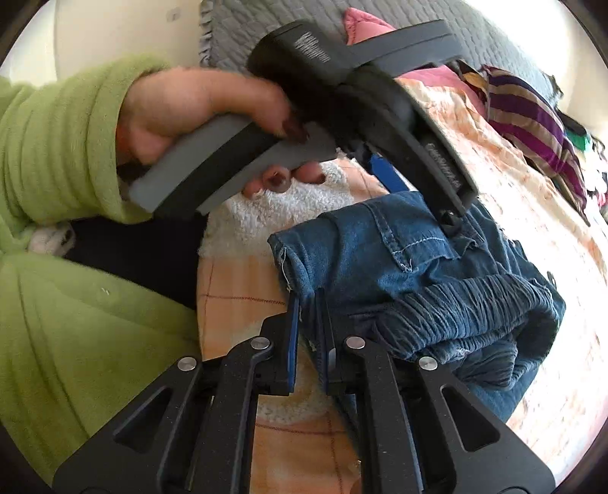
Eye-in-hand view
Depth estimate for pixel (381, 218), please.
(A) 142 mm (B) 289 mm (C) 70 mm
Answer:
A
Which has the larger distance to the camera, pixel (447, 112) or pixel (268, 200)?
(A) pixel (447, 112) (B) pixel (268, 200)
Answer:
A
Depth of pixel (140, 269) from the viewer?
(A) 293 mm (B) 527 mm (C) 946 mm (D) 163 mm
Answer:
D
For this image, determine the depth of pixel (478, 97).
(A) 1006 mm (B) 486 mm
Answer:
B
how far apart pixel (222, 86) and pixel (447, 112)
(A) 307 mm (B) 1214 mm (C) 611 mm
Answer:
C
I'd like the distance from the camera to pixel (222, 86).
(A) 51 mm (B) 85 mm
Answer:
B
